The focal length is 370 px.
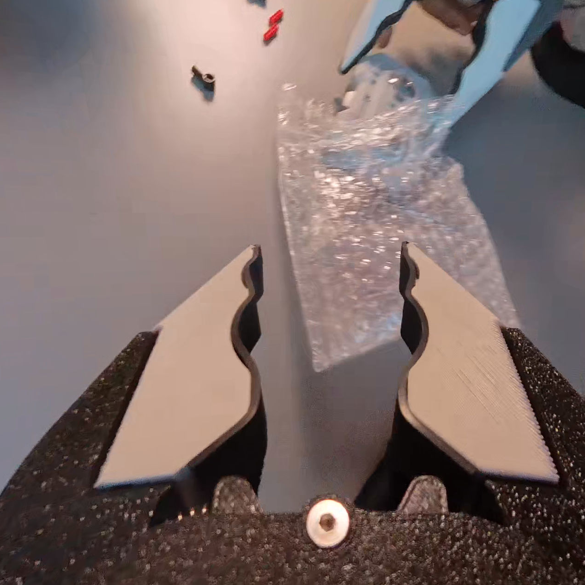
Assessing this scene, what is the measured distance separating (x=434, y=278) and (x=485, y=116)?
284 millimetres

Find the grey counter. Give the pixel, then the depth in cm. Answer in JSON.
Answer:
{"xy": [63, 180], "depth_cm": 20.7}

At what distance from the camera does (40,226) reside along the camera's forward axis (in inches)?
7.80

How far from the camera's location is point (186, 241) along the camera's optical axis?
21.3cm

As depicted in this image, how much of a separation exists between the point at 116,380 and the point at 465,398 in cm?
7.3

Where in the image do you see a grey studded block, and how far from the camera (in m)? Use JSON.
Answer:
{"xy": [380, 87], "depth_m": 0.240}

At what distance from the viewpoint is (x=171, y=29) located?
0.823 feet

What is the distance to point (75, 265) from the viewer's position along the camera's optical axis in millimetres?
197

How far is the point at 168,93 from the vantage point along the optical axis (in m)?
0.237

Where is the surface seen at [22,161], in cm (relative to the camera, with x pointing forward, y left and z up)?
(20.5, 13.3, 6.6)

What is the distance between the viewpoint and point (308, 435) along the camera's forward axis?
0.199 meters

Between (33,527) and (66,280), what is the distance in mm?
155

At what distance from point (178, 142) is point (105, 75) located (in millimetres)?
56

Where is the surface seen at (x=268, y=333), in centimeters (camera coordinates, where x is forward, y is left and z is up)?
(20.9, 1.1, -2.2)

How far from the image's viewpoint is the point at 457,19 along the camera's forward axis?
268 mm

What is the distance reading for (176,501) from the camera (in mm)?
64
